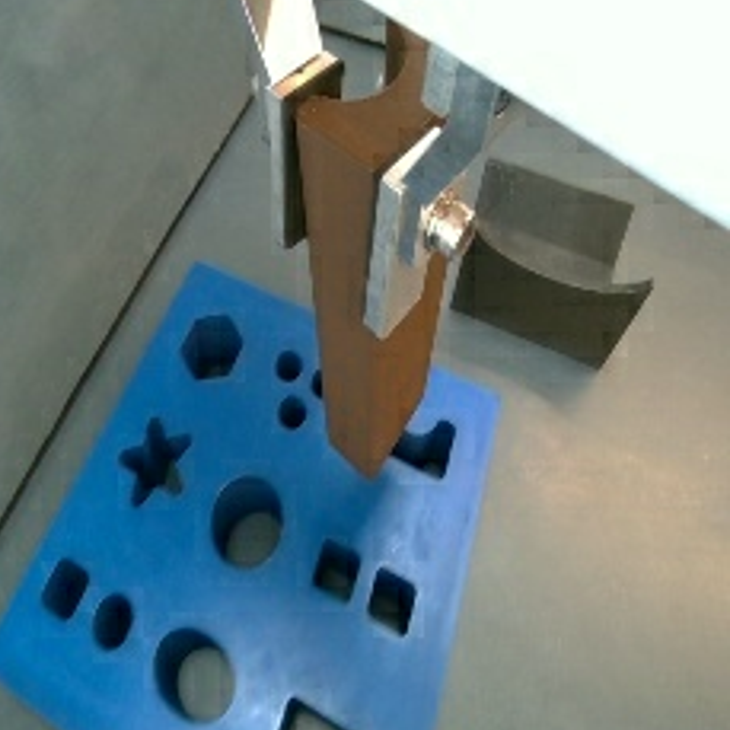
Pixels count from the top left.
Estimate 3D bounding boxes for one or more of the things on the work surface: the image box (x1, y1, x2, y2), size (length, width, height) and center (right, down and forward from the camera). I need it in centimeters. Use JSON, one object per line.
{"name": "dark curved block", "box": [453, 159, 653, 367], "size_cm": [11.7, 10.7, 6.3], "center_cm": [14.4, -7.2, 40.9]}

